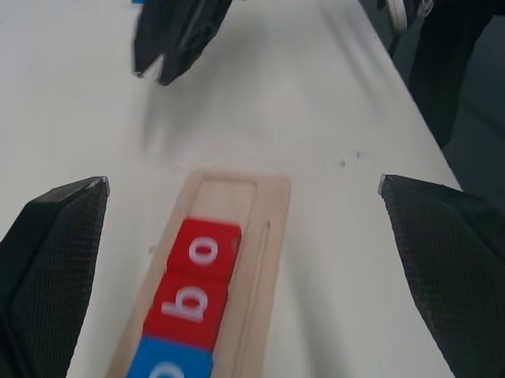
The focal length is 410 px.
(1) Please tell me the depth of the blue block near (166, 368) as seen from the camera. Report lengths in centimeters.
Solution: 14.6 centimeters.
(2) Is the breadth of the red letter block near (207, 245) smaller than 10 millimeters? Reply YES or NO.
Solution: NO.
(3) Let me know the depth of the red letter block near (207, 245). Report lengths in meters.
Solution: 0.180 meters.
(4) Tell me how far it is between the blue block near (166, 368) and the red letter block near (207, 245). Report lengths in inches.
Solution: 2.0 inches.
